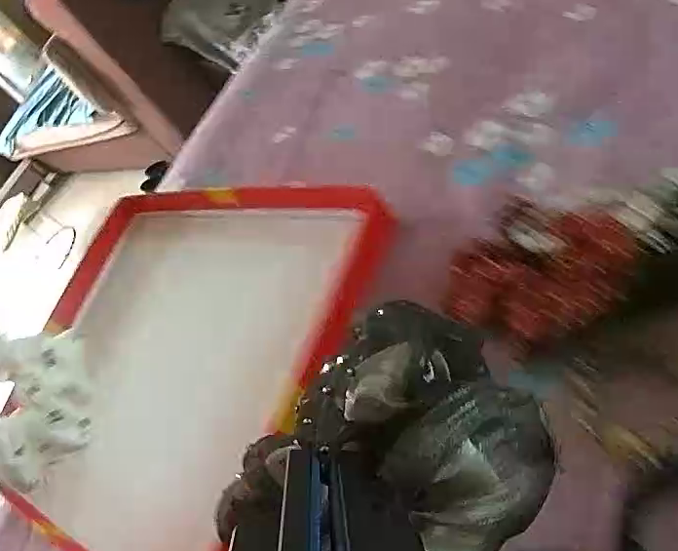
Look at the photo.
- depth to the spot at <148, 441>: 35.4 centimeters.
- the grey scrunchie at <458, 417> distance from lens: 11.8 centimeters.
